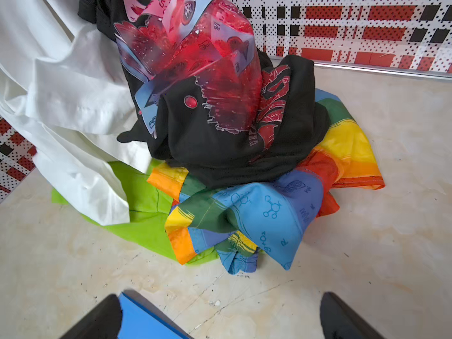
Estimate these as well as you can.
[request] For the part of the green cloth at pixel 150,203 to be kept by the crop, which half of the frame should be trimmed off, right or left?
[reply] right
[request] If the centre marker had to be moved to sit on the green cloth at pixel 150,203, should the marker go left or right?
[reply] left
